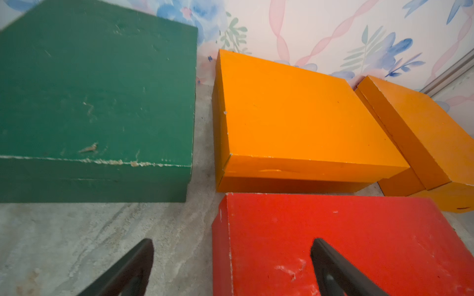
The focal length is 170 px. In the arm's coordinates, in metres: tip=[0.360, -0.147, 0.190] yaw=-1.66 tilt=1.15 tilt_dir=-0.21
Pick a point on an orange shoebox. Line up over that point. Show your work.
Orange shoebox: at (300, 138)
Spot straight below the gripper: (200, 270)
Offset right in the picture ≈ 0.122 m
Offset up in the picture ≈ 0.152 m
Picture right, in the arm's axes = (cos(yaw), sin(yaw)) = (cos(-1.66), sin(-1.66)) = (-0.089, -0.996)
Picture up, in the arm's axes = (-sin(yaw), cos(yaw)) = (0.996, -0.089)
Move = offset right * picture right + offset up * picture up = 0.122 * (-0.089, -0.996) + 0.152 * (0.996, -0.089) = (0.141, -0.135) m
Goal = tip + move = (0.360, -0.147) + (0.141, -0.135) = (0.501, -0.282) m
Distance to move = sqrt(0.141^2 + (-0.135)^2) = 0.195 m
Lined up already (within 0.02 m)? 0.195 >= 0.02, so no
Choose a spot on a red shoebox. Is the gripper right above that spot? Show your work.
Red shoebox: at (394, 235)
Spot straight below the gripper: (200, 270)
Offset right in the picture ≈ 0.219 m
Offset up in the picture ≈ 0.029 m
Picture right, in the arm's axes = (cos(yaw), sin(yaw)) = (cos(-1.66), sin(-1.66)) = (-0.089, -0.996)
Picture up, in the arm's axes = (-sin(yaw), cos(yaw)) = (0.996, -0.089)
Move = offset right * picture right + offset up * picture up = 0.219 * (-0.089, -0.996) + 0.029 * (0.996, -0.089) = (0.009, -0.221) m
Goal = tip + move = (0.360, -0.147) + (0.009, -0.221) = (0.369, -0.368) m
Distance to move = sqrt(0.009^2 + (-0.221)^2) = 0.221 m
Lined up (within 0.02 m)? 0.221 >= 0.02, so no
